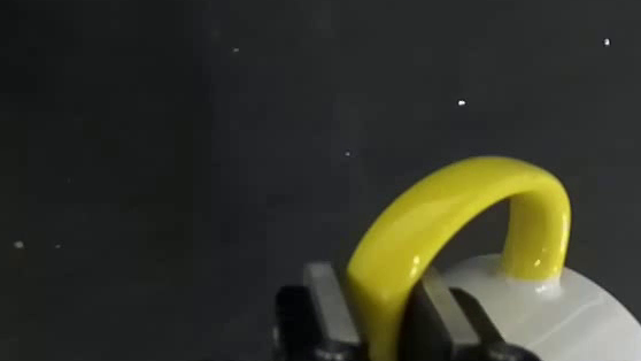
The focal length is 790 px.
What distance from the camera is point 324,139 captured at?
0.291 meters

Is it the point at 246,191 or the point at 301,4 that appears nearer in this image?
the point at 301,4

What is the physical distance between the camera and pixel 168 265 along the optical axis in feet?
0.969

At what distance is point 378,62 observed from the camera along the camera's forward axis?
28.3cm

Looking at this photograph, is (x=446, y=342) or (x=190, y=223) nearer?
(x=446, y=342)

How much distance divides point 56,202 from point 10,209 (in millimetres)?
16

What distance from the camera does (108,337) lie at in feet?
0.993

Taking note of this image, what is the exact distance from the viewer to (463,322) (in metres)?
0.144

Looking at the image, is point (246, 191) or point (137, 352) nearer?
point (246, 191)

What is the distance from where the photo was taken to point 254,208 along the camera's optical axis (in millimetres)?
295

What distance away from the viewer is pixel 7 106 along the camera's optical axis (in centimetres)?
24.7

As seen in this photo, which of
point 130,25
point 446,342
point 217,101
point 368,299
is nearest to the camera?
point 446,342

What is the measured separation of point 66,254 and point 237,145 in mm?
75

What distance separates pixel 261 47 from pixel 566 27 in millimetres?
113

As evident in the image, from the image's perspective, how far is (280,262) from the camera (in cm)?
31.1

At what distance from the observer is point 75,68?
0.249 m

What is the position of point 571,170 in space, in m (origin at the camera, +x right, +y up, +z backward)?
(0.100, 0.003, -0.335)

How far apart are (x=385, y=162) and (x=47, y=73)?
129 millimetres

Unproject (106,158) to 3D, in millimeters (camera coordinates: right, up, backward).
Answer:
(-74, 8, -267)

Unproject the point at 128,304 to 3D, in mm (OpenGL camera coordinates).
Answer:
(-75, -48, -299)

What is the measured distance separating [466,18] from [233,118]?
3.47 inches

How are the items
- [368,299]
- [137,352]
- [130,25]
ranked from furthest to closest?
[137,352], [130,25], [368,299]

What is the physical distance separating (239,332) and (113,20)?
0.142m
